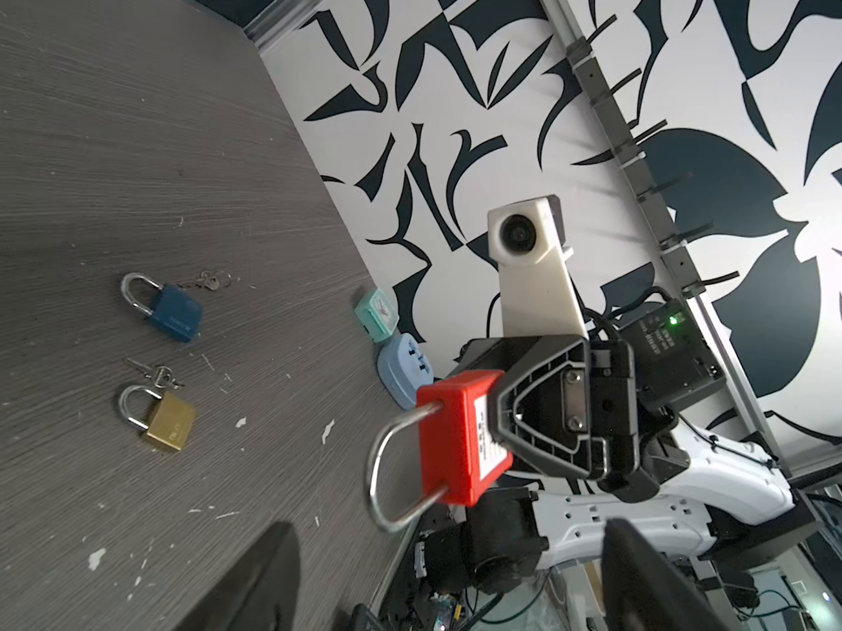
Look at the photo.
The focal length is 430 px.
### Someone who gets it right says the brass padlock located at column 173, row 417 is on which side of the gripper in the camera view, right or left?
Left.

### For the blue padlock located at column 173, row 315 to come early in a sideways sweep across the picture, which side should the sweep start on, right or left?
Left.

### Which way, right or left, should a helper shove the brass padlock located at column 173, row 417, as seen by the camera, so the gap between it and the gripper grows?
Left.

